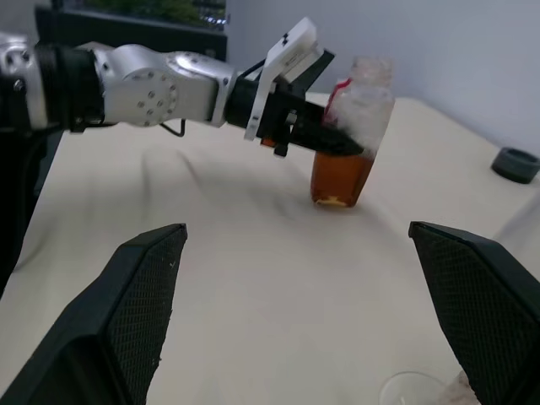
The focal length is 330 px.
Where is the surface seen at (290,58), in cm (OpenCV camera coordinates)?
(2.2, -12.9, 29.6)

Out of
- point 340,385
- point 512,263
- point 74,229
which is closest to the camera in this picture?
point 512,263

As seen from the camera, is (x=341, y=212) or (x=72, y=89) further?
(x=341, y=212)

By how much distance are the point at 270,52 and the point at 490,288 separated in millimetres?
297

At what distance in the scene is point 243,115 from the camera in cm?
33.1

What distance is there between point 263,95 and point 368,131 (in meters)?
0.110

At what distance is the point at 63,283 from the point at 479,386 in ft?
0.910

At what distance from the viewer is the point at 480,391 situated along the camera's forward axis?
7.0 cm

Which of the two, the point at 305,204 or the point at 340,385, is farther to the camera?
the point at 305,204

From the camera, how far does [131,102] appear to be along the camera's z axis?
0.290 meters

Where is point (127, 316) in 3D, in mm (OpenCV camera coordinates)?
(-26, 22, 63)

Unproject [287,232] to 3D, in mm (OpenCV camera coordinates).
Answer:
(22, 30, 347)

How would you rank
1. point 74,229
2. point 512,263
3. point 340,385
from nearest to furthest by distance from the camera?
point 512,263 < point 340,385 < point 74,229

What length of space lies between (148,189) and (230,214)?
9.9cm

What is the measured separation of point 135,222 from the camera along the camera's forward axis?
0.325m

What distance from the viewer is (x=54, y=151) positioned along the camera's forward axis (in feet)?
1.317

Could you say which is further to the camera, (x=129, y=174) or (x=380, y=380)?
(x=129, y=174)

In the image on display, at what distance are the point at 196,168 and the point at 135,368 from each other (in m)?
0.369

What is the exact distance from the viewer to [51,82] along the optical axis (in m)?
0.254

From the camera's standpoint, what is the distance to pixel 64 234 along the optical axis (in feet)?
0.975

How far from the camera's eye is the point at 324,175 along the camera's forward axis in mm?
374

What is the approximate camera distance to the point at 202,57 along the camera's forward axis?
0.323 m

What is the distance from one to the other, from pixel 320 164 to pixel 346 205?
0.210 ft
